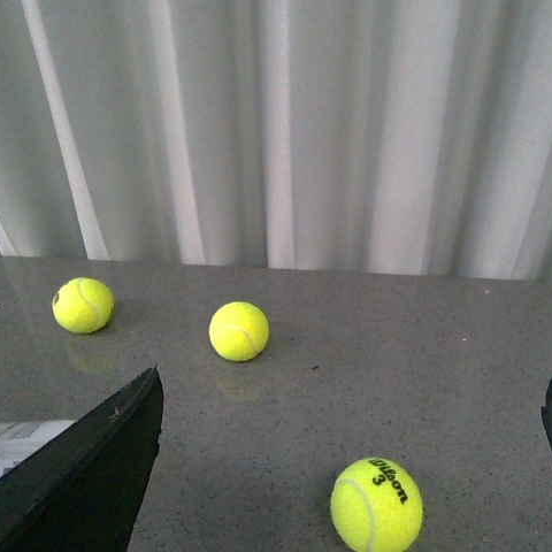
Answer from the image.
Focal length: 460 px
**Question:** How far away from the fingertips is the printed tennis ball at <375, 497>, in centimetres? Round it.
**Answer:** 24 centimetres

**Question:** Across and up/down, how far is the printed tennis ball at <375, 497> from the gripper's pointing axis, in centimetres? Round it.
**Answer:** right: 4 centimetres / down: 21 centimetres

